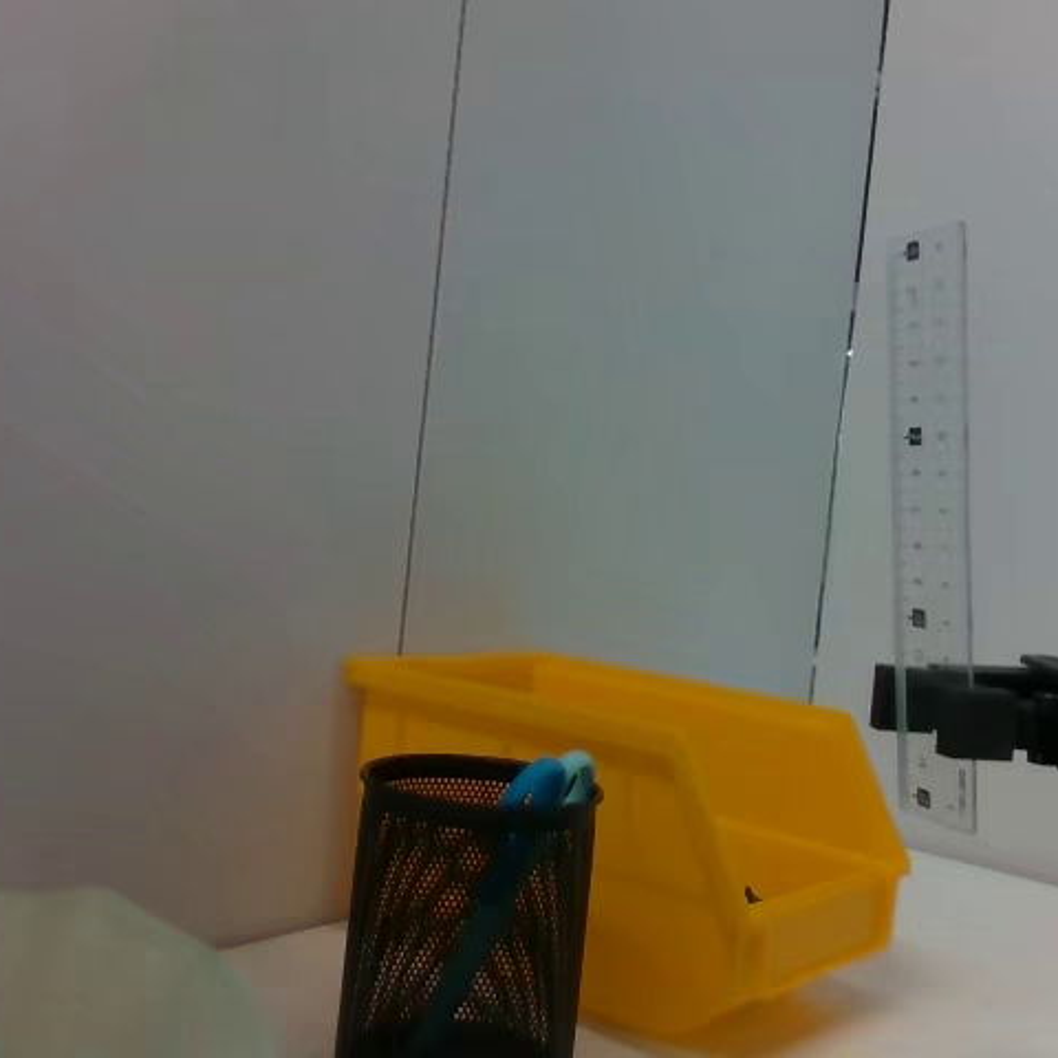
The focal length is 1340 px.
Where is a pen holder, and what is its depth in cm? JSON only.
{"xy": [459, 871], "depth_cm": 41.7}
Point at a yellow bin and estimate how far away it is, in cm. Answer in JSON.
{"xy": [732, 792], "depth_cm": 62.9}
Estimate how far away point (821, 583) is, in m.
0.95
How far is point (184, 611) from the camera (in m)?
0.54
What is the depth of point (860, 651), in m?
0.94
